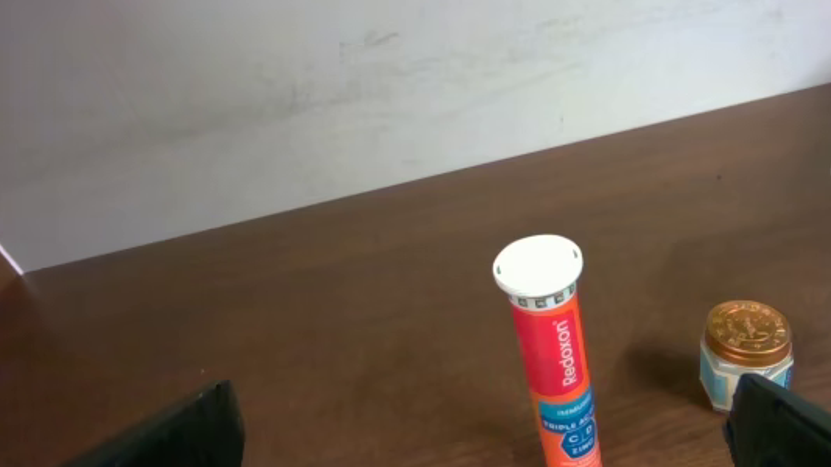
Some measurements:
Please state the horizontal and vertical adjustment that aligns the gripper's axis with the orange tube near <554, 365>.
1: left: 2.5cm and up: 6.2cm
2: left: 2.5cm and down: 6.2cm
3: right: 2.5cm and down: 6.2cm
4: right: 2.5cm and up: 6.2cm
3
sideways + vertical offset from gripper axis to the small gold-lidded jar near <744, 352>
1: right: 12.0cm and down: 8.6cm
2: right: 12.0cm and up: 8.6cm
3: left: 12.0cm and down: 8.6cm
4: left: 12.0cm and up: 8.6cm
1
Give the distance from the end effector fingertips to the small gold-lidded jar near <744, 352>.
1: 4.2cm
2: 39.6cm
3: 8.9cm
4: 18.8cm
4
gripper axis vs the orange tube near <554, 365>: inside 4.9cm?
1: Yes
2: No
2
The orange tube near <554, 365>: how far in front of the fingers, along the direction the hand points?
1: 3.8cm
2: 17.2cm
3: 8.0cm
3
